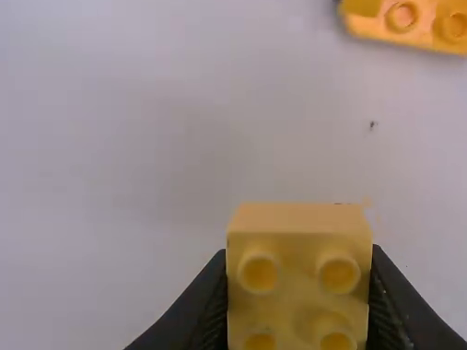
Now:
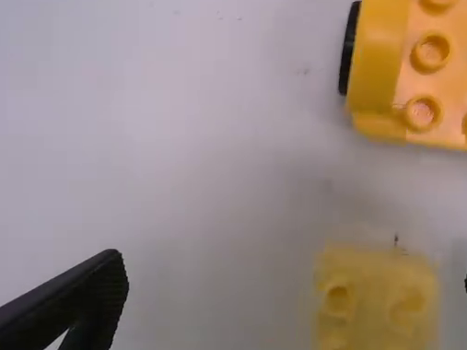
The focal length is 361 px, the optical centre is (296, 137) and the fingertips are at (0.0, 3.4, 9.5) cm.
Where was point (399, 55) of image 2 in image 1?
out of view
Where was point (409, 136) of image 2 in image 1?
[391, 37]
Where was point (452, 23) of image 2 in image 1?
out of view
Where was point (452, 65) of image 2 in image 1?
out of view
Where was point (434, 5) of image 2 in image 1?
out of view
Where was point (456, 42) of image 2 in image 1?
out of view
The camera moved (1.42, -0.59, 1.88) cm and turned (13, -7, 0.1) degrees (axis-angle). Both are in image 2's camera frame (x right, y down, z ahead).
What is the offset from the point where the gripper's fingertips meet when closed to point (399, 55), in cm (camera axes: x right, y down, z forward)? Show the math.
Match in image 1: out of view, so can't triangulate
Depth by eye ≈ 8.4 cm
Right of the camera = (x − centre x) × depth / focal length = (399 − 296) × 8.4 / 361 = 2.4 cm
Down from the camera = (y − centre y) × depth / focal length = (55 − 137) × 8.4 / 361 = -1.9 cm
From the fingertips = (right, down, depth) − fingertips = (2.4, -1.9, 8.4) − (0.0, 3.4, 9.5) = (2.4, -5.3, -1.1) cm
Between the fingers? no
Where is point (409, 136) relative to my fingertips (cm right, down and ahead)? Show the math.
Match in image 1: (391, 37)
Lens distortion: small
Without the rotation = (391, 37) rotated by (-13, 7, -0.1) degrees = (436, 119)
Shift in x = 436 − 409 = 27 px
Pixels from centre = 436 − 296 = 140 px
Depth = (focal length × move right − pixels from centre × move ahead) / shift = (361 × 1.42 − 140 × 1.88) / 27 = (512.62 − 263.2) / 27 = 249.42 / 27 = 9.2 cm
Right of the camera = (x − centre x) × depth / focal length = (409 − 296) × 9.2 / 361 = 2.9 cm
Down from the camera = (y − centre y) × depth / focal length = (136 − 137) × 9.2 / 361 = 0.0 cm
From the fingertips = (right, down, depth) − fingertips = (2.9, 0.0, 9.2) − (0.0, 3.4, 9.5) = (2.9, -3.4, -0.3) cm
Between the fingers? no
